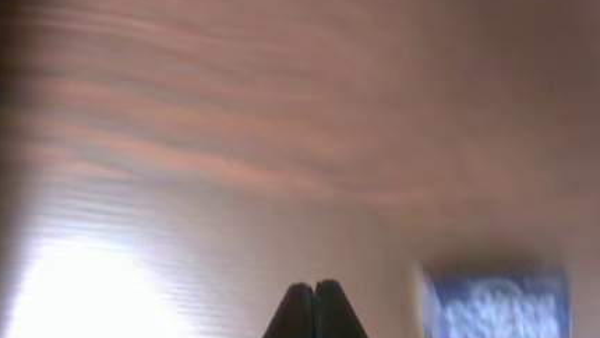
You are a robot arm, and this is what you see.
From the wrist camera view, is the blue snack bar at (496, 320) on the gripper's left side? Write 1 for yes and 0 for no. 0
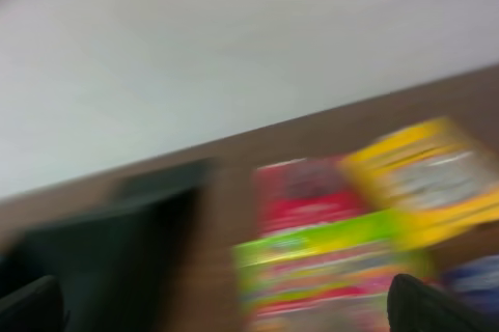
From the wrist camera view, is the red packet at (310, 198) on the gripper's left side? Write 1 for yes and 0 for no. 0
